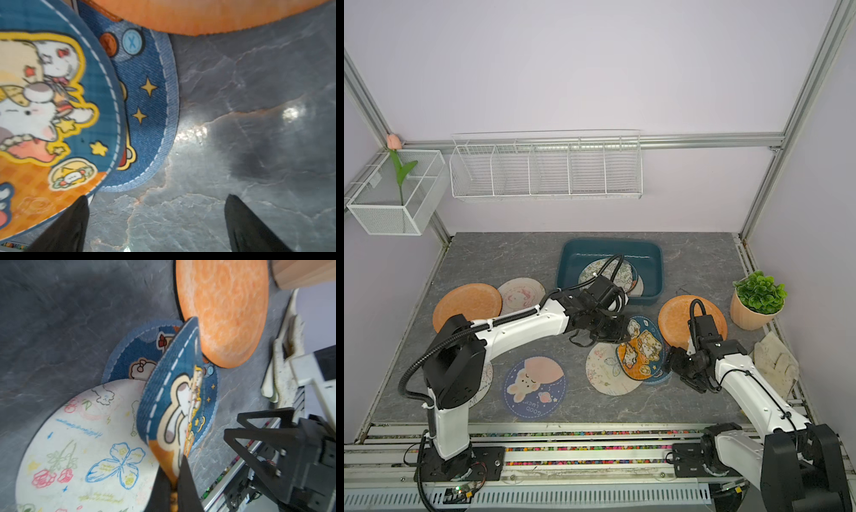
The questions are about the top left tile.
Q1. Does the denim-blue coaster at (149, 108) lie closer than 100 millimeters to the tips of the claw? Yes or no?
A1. yes

